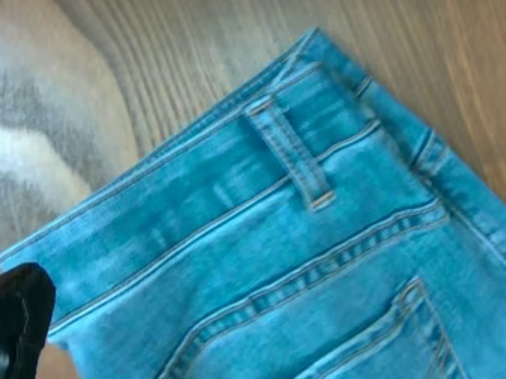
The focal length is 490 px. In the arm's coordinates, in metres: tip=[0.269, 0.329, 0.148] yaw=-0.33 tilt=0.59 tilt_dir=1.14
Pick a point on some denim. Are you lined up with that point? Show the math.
Denim: pixel (300, 253)
Going straight down, the gripper lands at: (267, 221)
Error right in the picture ~ 0.017 m
Error up in the picture ~ -0.016 m
Picture right, in the arm's axes = (cos(yaw), sin(yaw)) = (cos(-0.33), sin(-0.33)) = (0.946, -0.324)
Picture up, in the arm's axes = (-sin(yaw), cos(yaw)) = (0.324, 0.946)
Move = error right * picture right + error up * picture up = 0.017 * (0.946, -0.324) + (-0.016) * (0.324, 0.946) = (0.011, -0.021) m
Goal = tip + move = (0.269, 0.329) + (0.011, -0.021) = (0.280, 0.308) m
Length of the move = sqrt(0.011**2 + (-0.021)**2) = 0.024 m
Lined up (within 0.02 m)? 0.024 >= 0.02, so no
